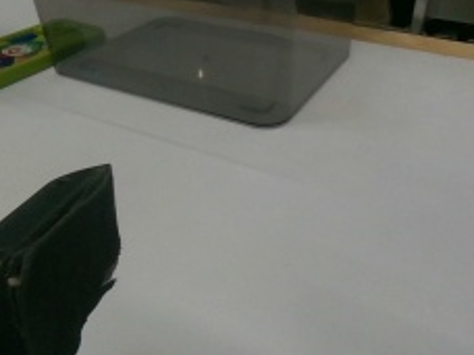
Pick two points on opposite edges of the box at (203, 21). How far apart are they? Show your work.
Actual span ≈ 23.3 cm
Edges: (38, 11), (337, 30)
Span in pixels = sqrt((337 - 38)^2 + (30 - 11)^2) = 300 px
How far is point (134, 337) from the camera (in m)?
0.183
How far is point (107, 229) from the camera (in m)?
0.084
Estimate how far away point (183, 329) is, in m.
0.187
